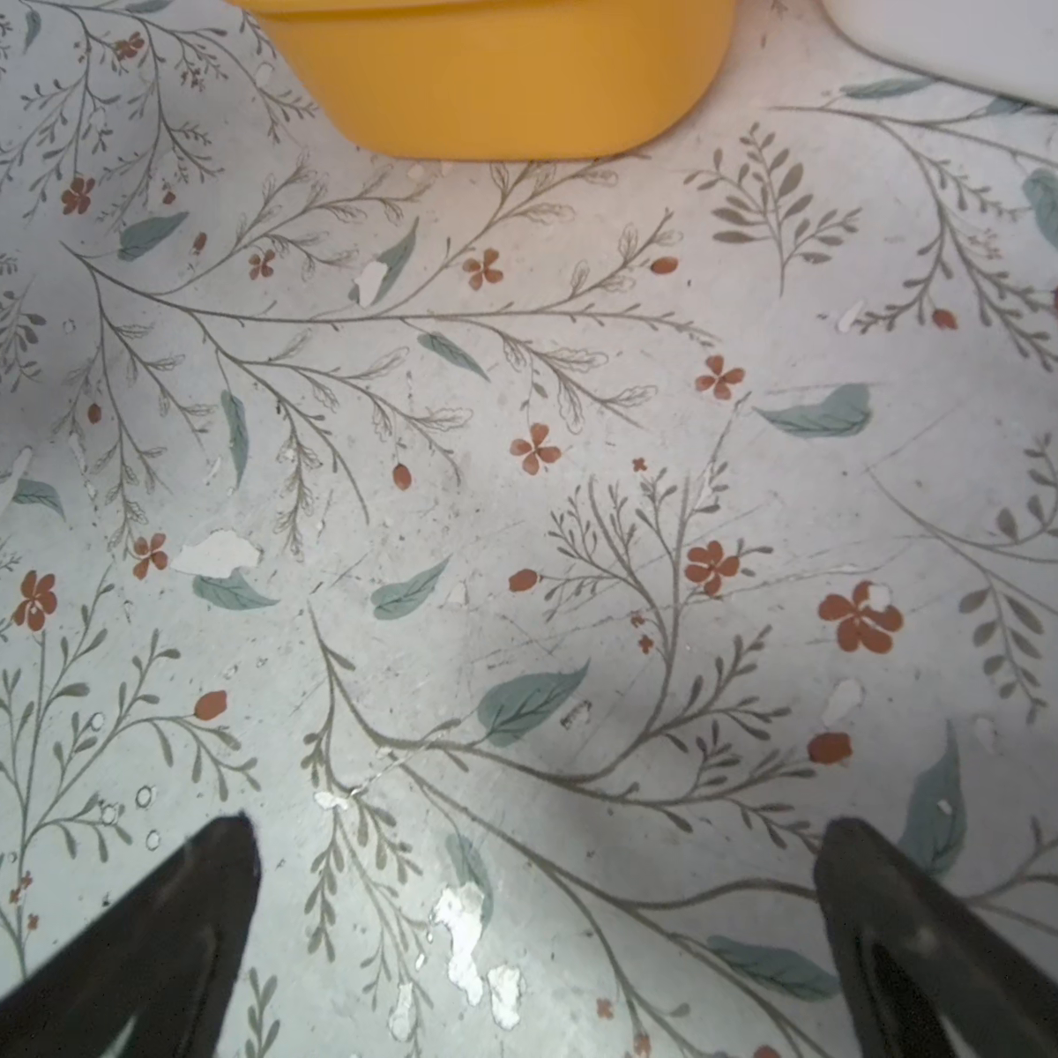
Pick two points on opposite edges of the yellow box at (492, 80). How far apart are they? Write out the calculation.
Physical size ≈ 12.4 cm
Edges: (301, 80), (711, 80)
Apparent size = 711 - 301 = 410 px
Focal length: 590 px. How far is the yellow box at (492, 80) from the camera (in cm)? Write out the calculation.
Distance = focal length · physical size / apparent size = 590 · 12.4 / 410 = 17.8 cm
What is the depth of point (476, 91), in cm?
16.8
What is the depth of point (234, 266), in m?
0.223
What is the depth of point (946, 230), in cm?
16.2
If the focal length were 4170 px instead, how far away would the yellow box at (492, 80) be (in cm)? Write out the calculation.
Distance = focal length · physical size / apparent size = 4170 · 12.4 / 410 = 126.1 cm
